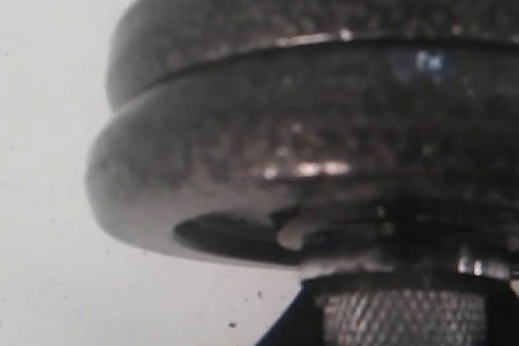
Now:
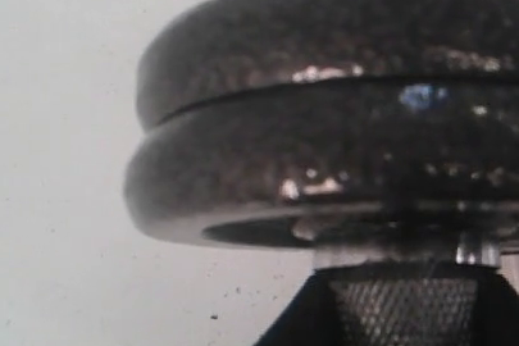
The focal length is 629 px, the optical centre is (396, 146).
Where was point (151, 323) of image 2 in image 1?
[159, 330]
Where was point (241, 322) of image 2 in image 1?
[260, 331]
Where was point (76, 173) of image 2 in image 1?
[79, 159]
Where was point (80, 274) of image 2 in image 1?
[80, 273]
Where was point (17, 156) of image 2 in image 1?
[14, 140]
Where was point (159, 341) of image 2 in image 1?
out of view
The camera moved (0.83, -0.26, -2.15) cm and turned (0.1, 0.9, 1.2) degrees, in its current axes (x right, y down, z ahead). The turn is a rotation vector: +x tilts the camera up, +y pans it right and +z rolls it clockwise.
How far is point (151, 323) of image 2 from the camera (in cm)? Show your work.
In image 1: (159, 330)
Lens distortion: small
With the camera's turn undone = (159, 330) rotated by (-0.1, -0.9, -1.2) degrees = (151, 337)
Parallax in y = 337 - 323 = 14 px
Pixels from centre = 337 - 146 = 191 px
Depth = (focal length · move down - pixels from centre · move ahead) / parallax = (629 · (-0.26) - 191 · (-2.15)) / 14 = (-163.54 - (-410.65)) / 14 = 247.11 / 14 = 17.7 cm
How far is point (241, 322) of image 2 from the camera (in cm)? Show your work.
In image 1: (260, 331)
Lens distortion: small
With the camera's turn undone = (260, 331) rotated by (-0.1, -0.9, -1.2) degrees = (253, 336)
Parallax in y = 336 - 322 = 14 px
Pixels from centre = 336 - 146 = 190 px
Depth = (focal length · move down - pixels from centre · move ahead) / parallax = (629 · (-0.26) - 190 · (-2.15)) / 14 = (-163.54 - (-408.5)) / 14 = 244.96 / 14 = 17.5 cm
